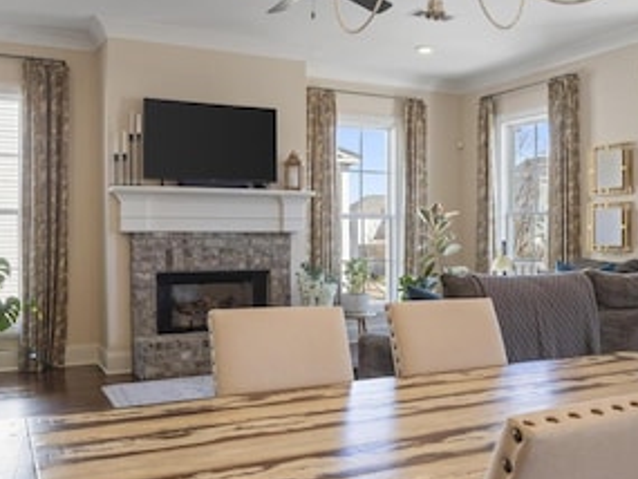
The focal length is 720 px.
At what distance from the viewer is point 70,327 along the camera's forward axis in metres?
6.20

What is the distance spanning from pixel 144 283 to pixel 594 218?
3.83 metres

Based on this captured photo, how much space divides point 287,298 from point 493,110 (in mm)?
2918

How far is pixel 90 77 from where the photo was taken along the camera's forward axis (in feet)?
20.7

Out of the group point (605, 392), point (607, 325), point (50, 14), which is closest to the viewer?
point (605, 392)

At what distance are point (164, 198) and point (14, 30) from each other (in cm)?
177

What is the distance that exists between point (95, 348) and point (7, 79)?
7.55ft

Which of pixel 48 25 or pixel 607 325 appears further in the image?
pixel 48 25

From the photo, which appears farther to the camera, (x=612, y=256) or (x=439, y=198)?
(x=439, y=198)

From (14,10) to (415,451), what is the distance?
5.29 meters

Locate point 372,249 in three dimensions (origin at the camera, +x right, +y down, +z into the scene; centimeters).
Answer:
(58, 11, 751)

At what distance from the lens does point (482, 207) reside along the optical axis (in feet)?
24.1

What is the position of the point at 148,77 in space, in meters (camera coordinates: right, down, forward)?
(-1.37, -1.31, 6.03)

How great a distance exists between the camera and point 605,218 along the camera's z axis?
19.4ft

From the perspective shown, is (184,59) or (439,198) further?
(439,198)

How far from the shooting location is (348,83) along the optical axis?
7359mm

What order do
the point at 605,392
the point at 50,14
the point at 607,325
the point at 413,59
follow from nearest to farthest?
the point at 605,392 → the point at 607,325 → the point at 50,14 → the point at 413,59

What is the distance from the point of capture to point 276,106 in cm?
650

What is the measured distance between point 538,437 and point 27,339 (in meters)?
5.85

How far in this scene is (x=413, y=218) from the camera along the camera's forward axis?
24.5 feet

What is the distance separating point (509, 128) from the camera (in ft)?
24.0

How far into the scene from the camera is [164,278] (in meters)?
6.10

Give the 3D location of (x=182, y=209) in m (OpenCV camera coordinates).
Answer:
(-1.11, -0.24, 6.03)
